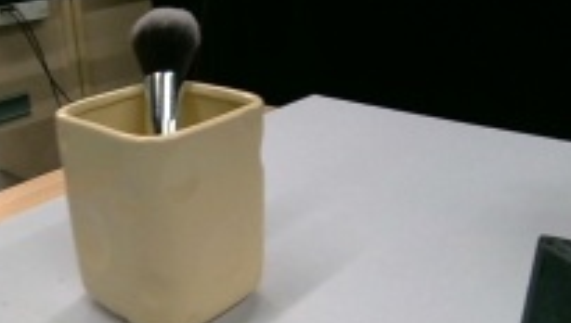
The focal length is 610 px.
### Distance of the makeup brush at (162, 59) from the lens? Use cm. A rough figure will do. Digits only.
31

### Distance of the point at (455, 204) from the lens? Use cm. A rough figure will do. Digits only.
45

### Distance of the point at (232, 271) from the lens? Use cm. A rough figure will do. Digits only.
30

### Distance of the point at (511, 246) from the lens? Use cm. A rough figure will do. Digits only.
39

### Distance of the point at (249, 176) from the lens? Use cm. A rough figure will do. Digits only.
29

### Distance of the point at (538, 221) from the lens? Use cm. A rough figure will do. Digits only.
43

